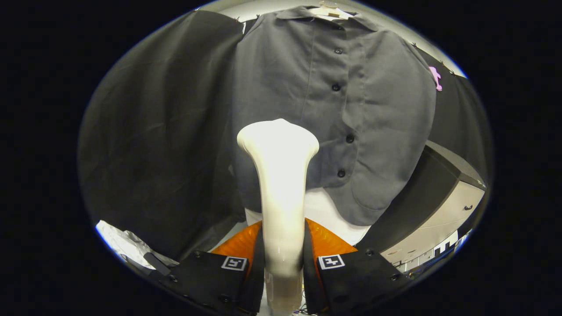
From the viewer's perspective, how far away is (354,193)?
0.924 ft

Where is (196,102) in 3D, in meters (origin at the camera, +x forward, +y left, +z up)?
(0.580, 0.463, 0.369)

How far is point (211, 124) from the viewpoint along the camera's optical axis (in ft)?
2.430

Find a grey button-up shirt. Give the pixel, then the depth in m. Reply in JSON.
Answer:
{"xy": [351, 109], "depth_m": 0.226}

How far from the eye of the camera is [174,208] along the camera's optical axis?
1.979ft

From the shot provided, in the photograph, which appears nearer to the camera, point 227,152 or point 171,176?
point 171,176

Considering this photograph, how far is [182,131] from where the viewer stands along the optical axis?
562 millimetres

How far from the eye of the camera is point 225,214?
104.5 centimetres

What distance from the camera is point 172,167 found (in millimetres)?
562

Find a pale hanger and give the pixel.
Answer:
(329, 11)

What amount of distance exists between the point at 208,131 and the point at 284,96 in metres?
0.665

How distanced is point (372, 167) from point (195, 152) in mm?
804

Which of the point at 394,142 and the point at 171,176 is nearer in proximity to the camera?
the point at 394,142

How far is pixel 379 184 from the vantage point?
264 millimetres

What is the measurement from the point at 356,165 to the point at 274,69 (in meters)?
0.267

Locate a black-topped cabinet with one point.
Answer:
(443, 193)

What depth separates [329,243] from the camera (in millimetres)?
91

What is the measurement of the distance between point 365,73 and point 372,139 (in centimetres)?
15.1

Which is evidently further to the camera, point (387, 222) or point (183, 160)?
point (183, 160)

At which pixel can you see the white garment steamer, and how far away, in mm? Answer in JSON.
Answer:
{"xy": [281, 175], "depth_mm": 125}

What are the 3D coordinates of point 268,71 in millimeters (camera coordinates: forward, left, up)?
(219, 32, 201)
